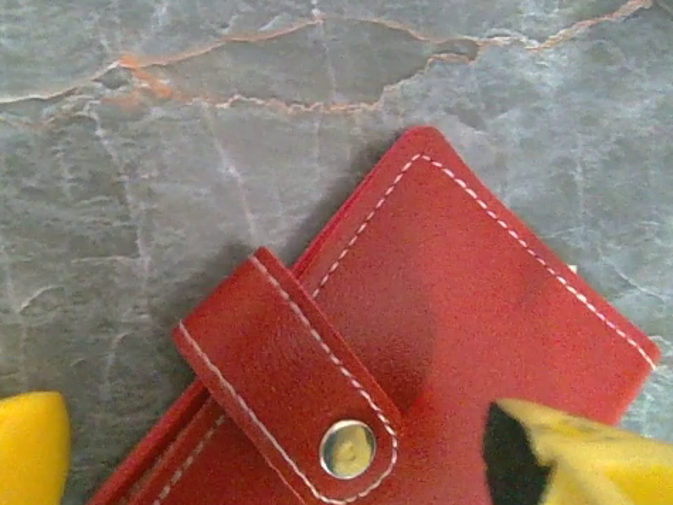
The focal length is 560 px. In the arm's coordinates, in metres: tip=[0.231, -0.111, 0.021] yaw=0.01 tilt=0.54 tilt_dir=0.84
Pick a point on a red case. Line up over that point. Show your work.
Red case: pixel (425, 308)
Going straight down, the gripper lands at: (276, 430)
Offset right in the picture ≈ 0.030 m
Offset up in the picture ≈ 0.018 m
Picture right, in the arm's axes = (cos(yaw), sin(yaw)) = (cos(0.01), sin(0.01)) = (1.000, 0.010)
Picture up, in the arm's axes = (-sin(yaw), cos(yaw)) = (-0.010, 1.000)
Move = offset right · picture right + offset up · picture up = 0.030 · (1.000, 0.010) + 0.018 · (-0.010, 1.000) = (0.030, 0.018) m
New position = tip + move = (0.231, -0.111) + (0.030, 0.018) = (0.261, -0.093) m
Length of the move = √(0.030² + 0.018²) = 0.035 m
Lined up before the move (within 0.02 m)? 0.035 ≥ 0.02, so no
